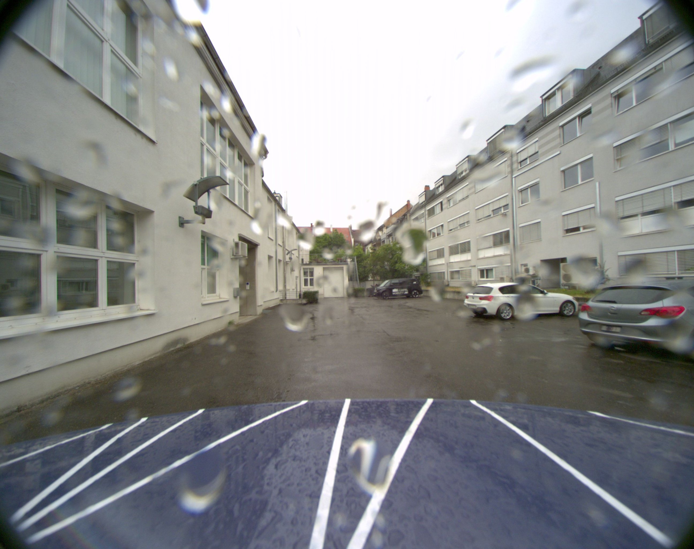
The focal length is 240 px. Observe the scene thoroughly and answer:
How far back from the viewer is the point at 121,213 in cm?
477

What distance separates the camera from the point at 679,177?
11.3 meters

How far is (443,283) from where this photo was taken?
30.9 metres

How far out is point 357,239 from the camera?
73.0m

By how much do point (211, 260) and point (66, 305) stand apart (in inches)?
142

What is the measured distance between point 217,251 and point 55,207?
15.4 feet

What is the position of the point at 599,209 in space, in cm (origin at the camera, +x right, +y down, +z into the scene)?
(1485, -398, 1441)

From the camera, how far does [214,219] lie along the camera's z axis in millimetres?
7861

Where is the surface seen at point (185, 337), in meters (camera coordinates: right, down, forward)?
(-4.22, 1.57, 6.33)

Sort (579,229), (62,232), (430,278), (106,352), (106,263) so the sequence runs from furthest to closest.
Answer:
1. (430,278)
2. (579,229)
3. (62,232)
4. (106,263)
5. (106,352)

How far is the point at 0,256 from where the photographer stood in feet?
10.1

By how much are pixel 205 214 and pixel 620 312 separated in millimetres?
10378

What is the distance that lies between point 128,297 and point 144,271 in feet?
2.24

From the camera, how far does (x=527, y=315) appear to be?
9.42m

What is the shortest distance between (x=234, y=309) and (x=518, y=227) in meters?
21.9

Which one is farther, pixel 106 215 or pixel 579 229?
pixel 579 229

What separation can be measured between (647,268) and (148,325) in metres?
20.9

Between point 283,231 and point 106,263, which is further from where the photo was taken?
point 283,231

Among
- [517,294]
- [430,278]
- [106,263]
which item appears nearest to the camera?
[106,263]

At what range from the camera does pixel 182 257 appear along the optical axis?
6.21 m

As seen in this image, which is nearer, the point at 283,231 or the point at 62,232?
the point at 62,232

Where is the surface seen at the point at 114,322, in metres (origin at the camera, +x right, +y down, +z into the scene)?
(-4.41, 0.84, 4.61)

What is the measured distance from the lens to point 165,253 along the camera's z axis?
5.60 meters
